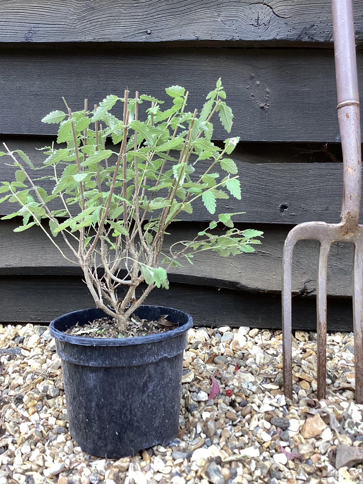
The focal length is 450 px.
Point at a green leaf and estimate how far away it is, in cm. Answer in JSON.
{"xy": [97, 157], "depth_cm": 57.0}
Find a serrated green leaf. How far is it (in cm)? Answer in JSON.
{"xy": [225, 116], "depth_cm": 64.7}
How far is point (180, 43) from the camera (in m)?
0.966
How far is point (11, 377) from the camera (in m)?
0.886
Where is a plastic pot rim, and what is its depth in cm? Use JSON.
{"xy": [120, 340], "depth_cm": 63.7}
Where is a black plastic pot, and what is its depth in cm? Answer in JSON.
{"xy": [122, 383], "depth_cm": 65.7}
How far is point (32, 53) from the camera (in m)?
0.985
